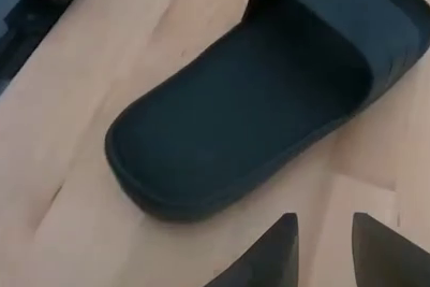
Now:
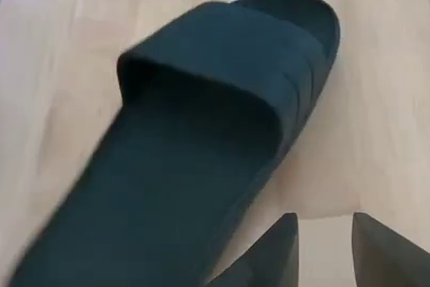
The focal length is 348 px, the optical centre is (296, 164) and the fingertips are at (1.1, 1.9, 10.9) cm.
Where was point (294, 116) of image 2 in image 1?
[381, 86]
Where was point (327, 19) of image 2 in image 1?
[428, 20]
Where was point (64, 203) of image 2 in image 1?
[161, 87]
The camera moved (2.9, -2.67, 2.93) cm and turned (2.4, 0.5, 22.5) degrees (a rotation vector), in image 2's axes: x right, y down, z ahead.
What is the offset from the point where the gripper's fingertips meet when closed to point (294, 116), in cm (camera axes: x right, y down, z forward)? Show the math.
Same point in image 1: (381, 86)
Lens distortion: small
Corrected for the turn = (381, 86) rotated by (-2.4, -0.5, -22.5) degrees = (344, 75)
Shift in x = 344 - 294 = 50 px
Pixels from centre = 344 - 296 = 48 px
Depth = (focal length * move right - pixels from centre * move ahead) / shift = (348 * 2.9 - 48 * 2.93) / 50 = (1009.2 - 140.64) / 50 = 868.56 / 50 = 17.4 cm
Right of the camera = (x - centre x) * depth / focal length = (294 - 296) * 17.4 / 348 = -0.1 cm
Down from the camera = (y - centre y) * depth / focal length = (116 - 164) * 17.4 / 348 = -2.4 cm
Offset = (right, down, depth) - fingertips = (-0.1, -2.4, 17.4) - (1.1, 1.9, 10.9) = (-1.2, -4.3, 6.5) cm
If I closed now, would that point be between the fingertips? no
